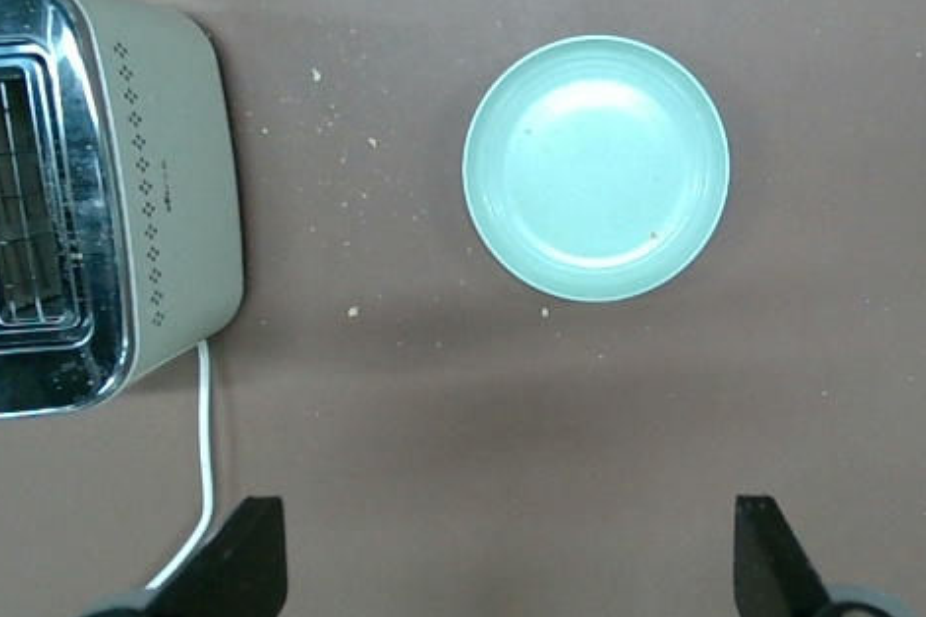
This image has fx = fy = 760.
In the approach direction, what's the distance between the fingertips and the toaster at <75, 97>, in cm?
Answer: 24.4
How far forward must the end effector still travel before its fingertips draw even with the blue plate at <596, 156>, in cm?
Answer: 42.7
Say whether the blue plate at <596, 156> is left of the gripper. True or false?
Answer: false
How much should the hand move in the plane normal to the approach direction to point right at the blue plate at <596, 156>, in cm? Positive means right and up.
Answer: [3.7, 7.7]
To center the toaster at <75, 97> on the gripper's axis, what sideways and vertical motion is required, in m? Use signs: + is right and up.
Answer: [-0.246, 0.108]
